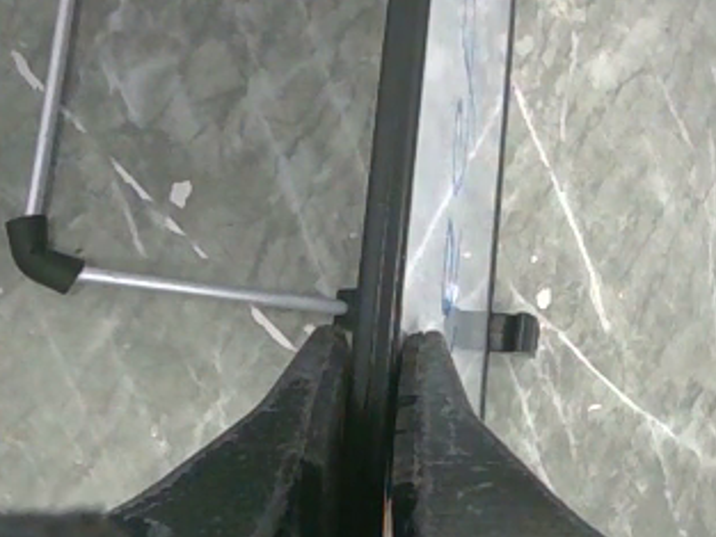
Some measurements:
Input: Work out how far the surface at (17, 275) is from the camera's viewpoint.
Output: About 11.2 inches.
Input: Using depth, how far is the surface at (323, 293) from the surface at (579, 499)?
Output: About 5.0 inches.
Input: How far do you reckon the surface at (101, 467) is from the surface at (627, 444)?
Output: About 7.8 inches.
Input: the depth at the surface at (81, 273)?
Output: About 11.4 inches.
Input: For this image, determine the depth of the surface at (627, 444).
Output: About 14.9 inches.
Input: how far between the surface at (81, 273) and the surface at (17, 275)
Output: About 0.7 inches.
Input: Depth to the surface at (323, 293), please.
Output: About 12.9 inches.
